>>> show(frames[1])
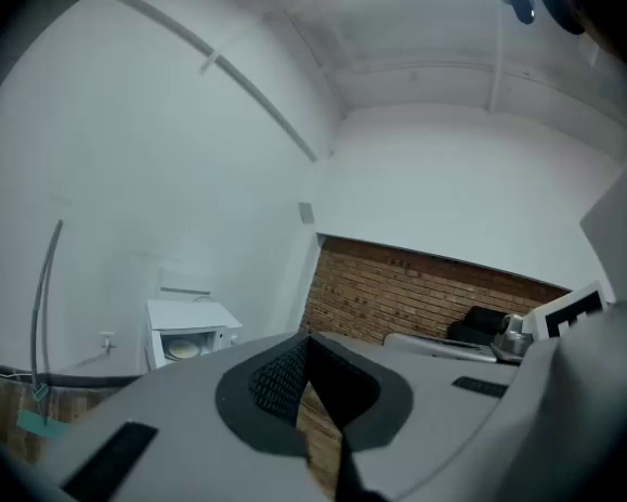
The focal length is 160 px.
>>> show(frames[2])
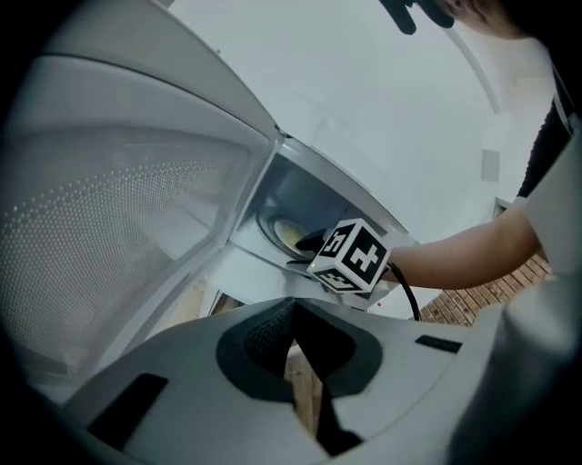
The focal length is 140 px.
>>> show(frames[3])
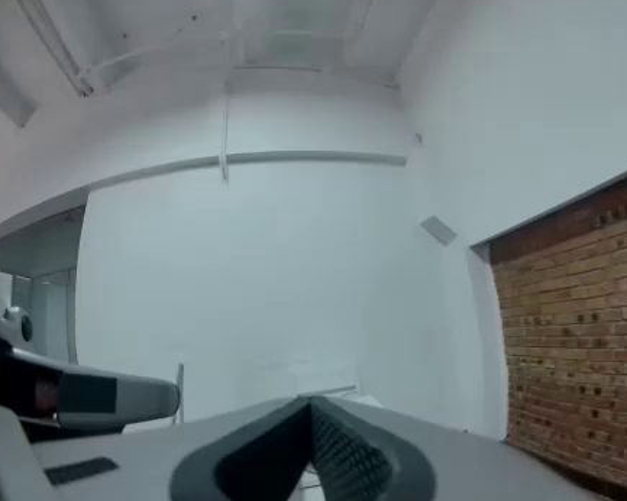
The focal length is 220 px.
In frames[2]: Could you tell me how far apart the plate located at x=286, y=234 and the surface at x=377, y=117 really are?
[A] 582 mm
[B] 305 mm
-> A
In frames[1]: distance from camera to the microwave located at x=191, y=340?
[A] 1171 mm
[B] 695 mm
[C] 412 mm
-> B
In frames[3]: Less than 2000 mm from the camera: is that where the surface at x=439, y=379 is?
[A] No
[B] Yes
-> B
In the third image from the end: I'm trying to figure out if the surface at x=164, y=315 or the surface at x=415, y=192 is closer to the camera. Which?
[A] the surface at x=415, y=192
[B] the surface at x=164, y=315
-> B
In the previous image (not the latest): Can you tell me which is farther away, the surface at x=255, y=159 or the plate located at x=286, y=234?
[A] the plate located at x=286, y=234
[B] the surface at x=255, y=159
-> A
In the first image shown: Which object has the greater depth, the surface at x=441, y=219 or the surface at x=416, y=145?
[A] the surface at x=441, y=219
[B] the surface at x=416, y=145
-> B
